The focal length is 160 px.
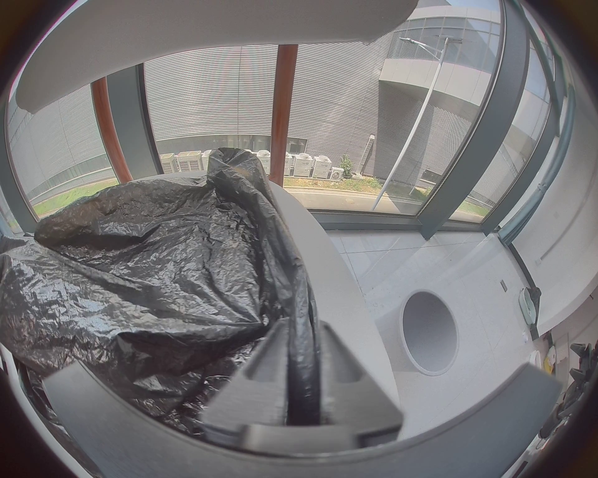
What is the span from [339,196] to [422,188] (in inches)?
20.82

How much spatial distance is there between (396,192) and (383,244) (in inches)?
11.38

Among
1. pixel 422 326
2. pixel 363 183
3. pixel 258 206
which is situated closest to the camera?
pixel 258 206

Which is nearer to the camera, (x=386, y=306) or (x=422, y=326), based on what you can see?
(x=422, y=326)

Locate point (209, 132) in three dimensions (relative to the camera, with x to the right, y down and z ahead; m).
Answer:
(-0.298, -0.358, 0.437)

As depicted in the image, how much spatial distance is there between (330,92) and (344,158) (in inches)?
10.13

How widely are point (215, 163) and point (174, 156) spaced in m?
0.521

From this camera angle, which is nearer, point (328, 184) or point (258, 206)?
point (258, 206)

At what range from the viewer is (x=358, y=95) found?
405mm

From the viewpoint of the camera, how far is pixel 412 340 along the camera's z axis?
431 millimetres

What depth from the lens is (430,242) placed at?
90.0 centimetres

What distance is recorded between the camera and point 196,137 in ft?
1.429

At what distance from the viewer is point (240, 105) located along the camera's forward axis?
1.290ft

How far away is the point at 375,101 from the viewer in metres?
0.424

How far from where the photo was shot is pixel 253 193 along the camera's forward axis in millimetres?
129

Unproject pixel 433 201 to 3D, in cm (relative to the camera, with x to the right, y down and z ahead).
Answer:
(84.2, -23.8, 81.6)

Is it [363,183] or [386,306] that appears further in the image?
[363,183]

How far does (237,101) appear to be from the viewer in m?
0.381

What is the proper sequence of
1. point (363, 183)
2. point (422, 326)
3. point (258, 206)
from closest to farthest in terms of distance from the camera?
point (258, 206) → point (422, 326) → point (363, 183)

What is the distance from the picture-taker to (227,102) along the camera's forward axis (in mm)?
377

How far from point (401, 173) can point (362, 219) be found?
0.307 meters

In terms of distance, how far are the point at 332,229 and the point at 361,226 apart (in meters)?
0.157

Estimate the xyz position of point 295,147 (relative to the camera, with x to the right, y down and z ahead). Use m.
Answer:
(-0.010, -0.337, 0.540)
